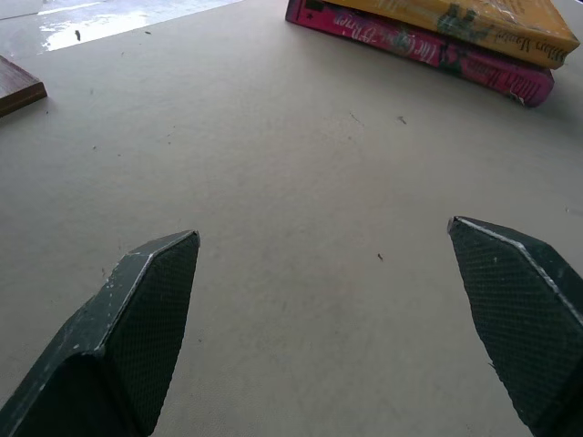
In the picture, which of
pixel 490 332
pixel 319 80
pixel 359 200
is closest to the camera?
pixel 490 332

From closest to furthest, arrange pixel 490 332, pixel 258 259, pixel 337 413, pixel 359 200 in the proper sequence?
pixel 490 332 < pixel 337 413 < pixel 258 259 < pixel 359 200

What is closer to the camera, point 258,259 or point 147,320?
point 147,320

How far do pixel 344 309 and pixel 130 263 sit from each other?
91mm

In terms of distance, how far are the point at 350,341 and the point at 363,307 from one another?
16 mm

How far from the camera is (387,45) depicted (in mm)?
286

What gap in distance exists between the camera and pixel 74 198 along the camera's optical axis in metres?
0.142

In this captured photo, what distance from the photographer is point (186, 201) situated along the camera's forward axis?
0.155 meters

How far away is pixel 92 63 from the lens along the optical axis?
0.196m

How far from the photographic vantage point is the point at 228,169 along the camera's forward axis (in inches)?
6.79

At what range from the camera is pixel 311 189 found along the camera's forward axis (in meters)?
0.178

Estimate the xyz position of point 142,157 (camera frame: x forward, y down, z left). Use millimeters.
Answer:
(164, -29, 68)

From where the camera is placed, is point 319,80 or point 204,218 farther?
point 319,80

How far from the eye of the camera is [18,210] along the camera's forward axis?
133mm

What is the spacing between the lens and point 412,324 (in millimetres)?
144

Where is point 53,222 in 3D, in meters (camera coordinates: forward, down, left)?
(0.134, 0.001, 0.090)

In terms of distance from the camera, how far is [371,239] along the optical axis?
0.167 meters

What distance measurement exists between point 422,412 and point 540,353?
2.83 inches

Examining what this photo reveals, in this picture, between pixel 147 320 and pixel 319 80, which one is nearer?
pixel 147 320

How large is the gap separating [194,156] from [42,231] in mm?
71

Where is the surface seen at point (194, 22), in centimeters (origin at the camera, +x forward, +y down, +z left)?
(24.8, -13.7, 6.7)

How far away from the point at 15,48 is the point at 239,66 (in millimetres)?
120
